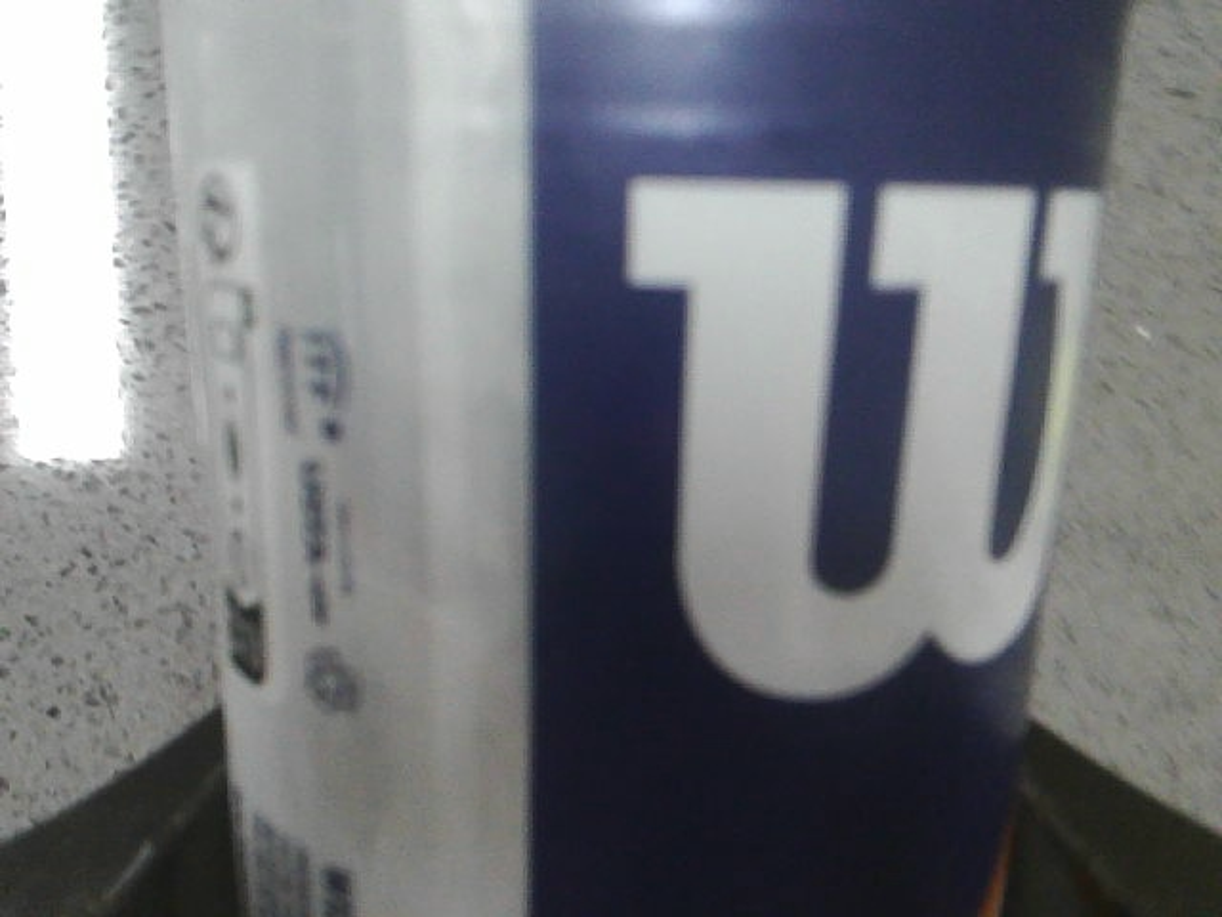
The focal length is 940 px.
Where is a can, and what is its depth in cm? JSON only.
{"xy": [638, 333], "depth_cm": 5.0}
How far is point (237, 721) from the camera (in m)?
0.069
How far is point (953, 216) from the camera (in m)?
0.052
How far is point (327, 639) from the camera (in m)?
0.060
